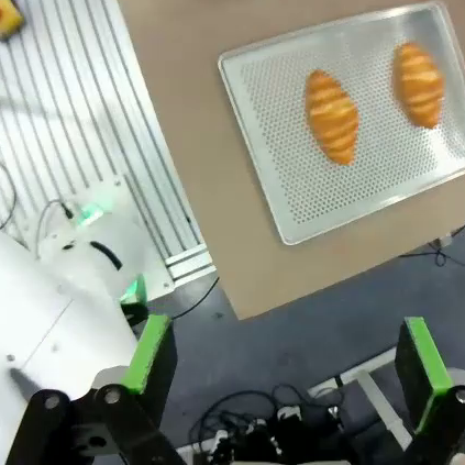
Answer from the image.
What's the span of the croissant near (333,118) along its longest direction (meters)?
0.12
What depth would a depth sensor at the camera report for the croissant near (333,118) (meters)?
0.56
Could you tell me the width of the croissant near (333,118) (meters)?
0.07
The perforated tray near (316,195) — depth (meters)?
0.62
